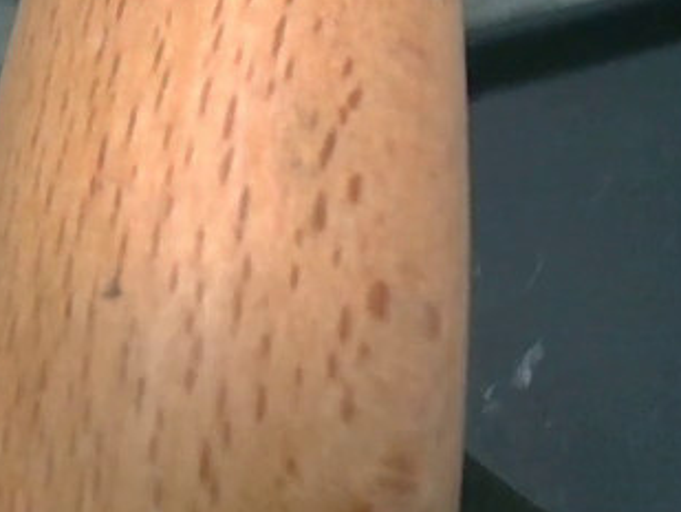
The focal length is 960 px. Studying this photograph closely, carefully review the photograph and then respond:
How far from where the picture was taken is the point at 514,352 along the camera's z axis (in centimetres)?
28.3

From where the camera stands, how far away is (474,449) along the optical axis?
271 mm

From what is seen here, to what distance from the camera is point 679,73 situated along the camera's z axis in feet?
1.079

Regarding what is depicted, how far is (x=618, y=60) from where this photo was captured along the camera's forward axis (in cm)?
32.3

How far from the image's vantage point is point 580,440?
0.279m

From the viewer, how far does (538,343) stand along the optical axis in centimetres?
28.6

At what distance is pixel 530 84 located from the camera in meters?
0.312

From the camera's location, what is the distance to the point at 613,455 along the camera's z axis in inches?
11.03
